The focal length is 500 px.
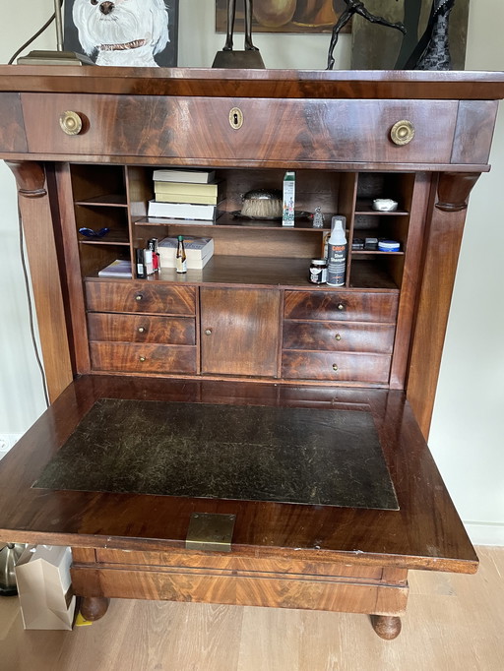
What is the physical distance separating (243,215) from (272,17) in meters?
0.54

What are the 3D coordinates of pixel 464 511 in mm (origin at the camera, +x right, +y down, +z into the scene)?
(806, 668, 1903)

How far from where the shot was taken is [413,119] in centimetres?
106

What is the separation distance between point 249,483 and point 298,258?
2.52 ft

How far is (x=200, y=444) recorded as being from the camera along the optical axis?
3.70 feet

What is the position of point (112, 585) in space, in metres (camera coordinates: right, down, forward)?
(-0.35, 0.63, 1.27)

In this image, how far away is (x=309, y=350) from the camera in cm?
136

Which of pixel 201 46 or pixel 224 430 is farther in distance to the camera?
pixel 201 46

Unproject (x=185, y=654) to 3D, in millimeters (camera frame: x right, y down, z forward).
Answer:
(-178, 856, 1343)

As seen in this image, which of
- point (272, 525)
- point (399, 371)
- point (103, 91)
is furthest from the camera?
point (399, 371)

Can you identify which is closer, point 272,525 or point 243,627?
point 272,525

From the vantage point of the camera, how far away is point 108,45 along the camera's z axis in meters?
1.16

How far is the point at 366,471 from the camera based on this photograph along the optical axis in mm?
1047

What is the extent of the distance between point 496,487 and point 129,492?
1.47 metres

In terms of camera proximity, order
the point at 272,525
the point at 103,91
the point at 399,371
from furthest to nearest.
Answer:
the point at 399,371 > the point at 103,91 > the point at 272,525

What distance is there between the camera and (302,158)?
110 cm

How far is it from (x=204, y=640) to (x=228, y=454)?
662 mm

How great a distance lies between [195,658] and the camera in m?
1.33

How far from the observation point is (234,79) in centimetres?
102

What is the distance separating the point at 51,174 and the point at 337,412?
0.93 meters

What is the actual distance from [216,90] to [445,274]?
69 centimetres

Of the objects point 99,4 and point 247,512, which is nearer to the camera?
point 247,512

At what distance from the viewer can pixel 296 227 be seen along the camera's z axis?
1.28 m
